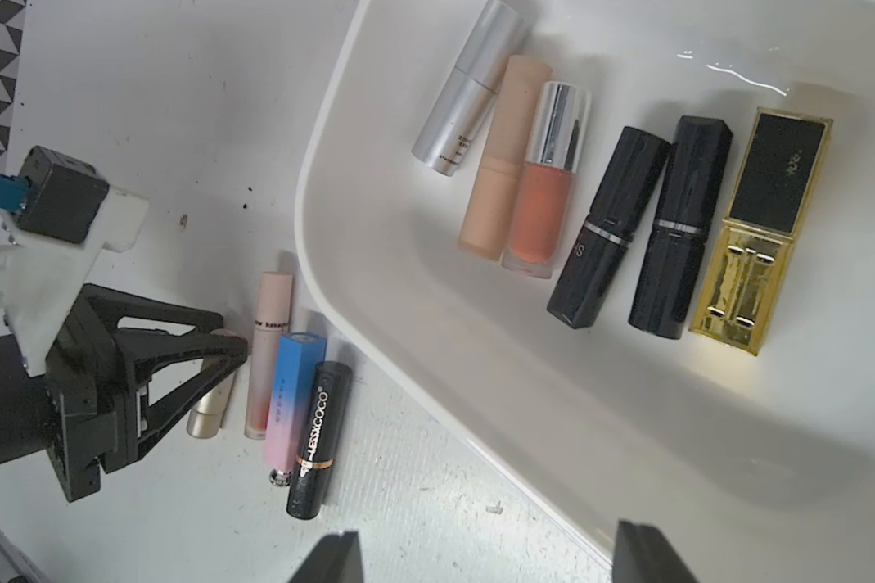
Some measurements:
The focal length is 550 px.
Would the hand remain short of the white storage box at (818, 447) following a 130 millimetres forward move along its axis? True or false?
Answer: False
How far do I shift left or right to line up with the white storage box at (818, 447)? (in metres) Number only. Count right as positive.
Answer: 0.119
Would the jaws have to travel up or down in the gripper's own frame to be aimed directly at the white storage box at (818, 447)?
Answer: down
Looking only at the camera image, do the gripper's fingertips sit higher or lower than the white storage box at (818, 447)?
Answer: Lower
